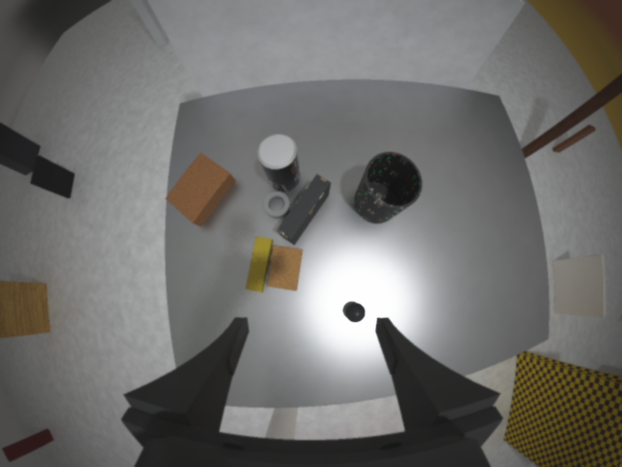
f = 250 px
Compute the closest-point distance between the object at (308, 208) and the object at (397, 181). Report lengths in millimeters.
51
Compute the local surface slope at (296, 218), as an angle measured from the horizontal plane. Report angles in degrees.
1
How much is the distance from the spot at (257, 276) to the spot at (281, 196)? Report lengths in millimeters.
163
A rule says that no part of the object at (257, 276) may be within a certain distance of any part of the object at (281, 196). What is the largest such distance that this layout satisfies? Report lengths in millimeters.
44
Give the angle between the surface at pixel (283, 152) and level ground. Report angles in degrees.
0
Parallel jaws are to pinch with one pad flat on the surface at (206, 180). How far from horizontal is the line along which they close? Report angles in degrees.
90
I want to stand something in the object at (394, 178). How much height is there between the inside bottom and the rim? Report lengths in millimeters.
126
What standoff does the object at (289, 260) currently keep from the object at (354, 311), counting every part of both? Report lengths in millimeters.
98
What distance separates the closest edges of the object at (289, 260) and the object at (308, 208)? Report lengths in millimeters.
6
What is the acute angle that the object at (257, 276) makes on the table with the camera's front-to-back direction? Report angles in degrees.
15
